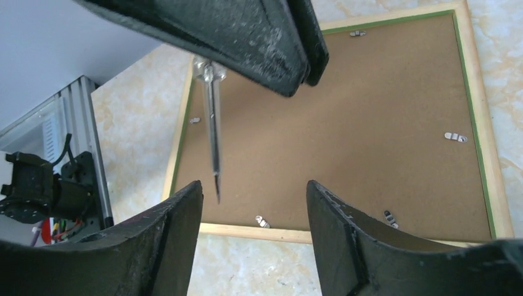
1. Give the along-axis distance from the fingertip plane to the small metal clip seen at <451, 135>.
The small metal clip seen at <451, 135>: 5.4 inches.
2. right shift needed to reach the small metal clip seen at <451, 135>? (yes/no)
yes
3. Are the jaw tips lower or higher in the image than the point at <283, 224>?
In the image, the jaw tips appear higher than the point at <283, 224>.
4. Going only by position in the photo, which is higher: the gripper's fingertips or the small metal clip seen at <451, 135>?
In the photo, the small metal clip seen at <451, 135> appears higher than the gripper's fingertips.
